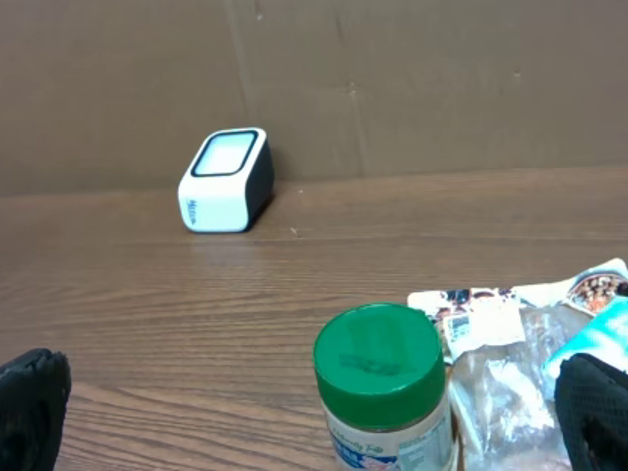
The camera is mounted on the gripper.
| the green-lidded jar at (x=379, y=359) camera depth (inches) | 9 |
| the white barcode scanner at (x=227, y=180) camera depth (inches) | 22 |
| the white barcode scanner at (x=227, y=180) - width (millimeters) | 114 |
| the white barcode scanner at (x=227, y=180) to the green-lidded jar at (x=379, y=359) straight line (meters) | 0.37 |
